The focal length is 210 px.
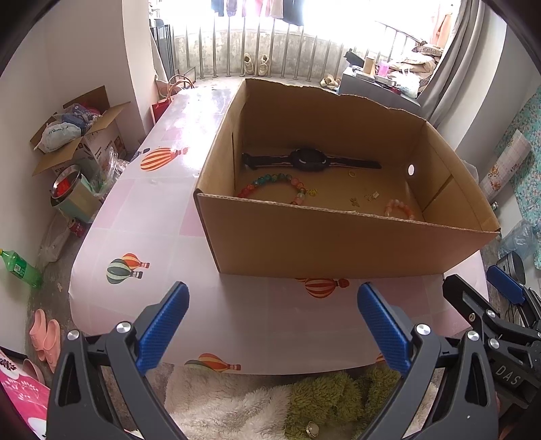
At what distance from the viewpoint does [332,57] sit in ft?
5.147

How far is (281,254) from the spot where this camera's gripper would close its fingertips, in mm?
30

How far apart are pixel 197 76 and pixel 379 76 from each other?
5.713 ft

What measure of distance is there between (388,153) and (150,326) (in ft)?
1.212

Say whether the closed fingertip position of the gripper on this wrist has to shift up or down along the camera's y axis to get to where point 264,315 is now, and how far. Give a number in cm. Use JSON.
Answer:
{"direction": "down", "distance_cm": 4.4}

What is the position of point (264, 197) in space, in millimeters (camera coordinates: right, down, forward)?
(-8, -36, 249)

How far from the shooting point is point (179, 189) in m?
0.248

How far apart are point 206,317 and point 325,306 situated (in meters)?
0.111

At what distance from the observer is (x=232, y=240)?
142 mm

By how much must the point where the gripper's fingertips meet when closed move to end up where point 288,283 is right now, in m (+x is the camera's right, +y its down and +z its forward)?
(0.017, 0.018, 0.063)

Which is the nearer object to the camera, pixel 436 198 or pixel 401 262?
pixel 401 262

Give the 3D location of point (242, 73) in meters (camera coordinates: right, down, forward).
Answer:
(-0.299, -1.611, 1.731)

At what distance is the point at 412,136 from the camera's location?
0.254 m

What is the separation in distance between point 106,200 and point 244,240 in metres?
0.242

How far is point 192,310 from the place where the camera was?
0.170m

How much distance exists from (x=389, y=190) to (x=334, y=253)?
203 mm

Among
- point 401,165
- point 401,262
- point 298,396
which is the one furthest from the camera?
point 401,165

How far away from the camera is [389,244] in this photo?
141mm

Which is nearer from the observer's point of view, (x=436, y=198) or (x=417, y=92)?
(x=436, y=198)

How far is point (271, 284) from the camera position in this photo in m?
0.192

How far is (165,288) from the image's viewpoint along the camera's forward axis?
0.584ft

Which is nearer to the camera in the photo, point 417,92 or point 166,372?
point 166,372

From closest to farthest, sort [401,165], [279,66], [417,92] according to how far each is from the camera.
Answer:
1. [401,165]
2. [417,92]
3. [279,66]

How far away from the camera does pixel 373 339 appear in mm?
165

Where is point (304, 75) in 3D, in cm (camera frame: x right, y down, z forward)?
(36.0, -164.6, 179.4)

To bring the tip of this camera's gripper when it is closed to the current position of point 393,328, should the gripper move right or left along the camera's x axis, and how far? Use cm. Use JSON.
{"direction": "right", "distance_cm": 5.0}

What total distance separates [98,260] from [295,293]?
22.8 cm
